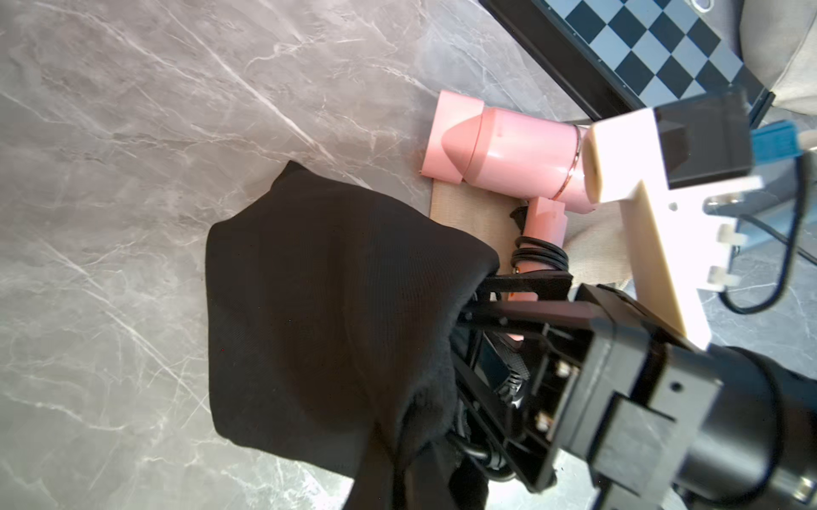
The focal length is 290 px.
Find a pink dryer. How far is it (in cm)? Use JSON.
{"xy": [507, 164], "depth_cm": 23.6}
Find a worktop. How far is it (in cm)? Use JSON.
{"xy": [132, 132], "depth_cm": 24.6}
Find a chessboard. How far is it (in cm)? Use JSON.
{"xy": [641, 57], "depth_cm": 30.2}
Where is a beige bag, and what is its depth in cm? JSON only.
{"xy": [469, 211], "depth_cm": 28.4}
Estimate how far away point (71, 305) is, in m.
0.222
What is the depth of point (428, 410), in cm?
7.5
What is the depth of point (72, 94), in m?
0.243
